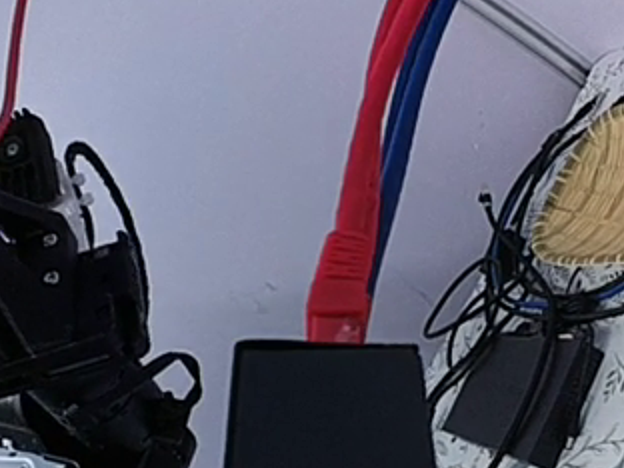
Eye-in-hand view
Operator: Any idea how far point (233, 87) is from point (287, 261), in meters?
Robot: Approximately 0.218 m.
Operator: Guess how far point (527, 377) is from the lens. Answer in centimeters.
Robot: Approximately 51.9 cm.
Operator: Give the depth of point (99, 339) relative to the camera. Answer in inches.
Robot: Approximately 10.5 in.
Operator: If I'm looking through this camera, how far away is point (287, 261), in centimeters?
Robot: Approximately 81.7 cm.
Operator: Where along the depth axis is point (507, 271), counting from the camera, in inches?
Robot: Approximately 26.8 in.
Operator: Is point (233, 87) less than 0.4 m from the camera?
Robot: Nope.
